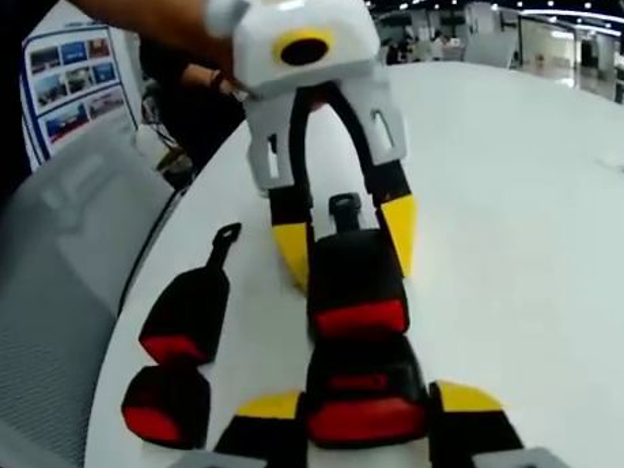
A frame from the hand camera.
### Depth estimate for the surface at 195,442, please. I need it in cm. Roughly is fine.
11

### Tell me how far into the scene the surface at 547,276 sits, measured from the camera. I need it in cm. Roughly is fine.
14

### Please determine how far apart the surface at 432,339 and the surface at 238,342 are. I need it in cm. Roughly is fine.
12

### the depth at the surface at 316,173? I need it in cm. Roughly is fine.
34

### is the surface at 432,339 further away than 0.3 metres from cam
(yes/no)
No

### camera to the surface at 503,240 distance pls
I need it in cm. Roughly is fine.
17

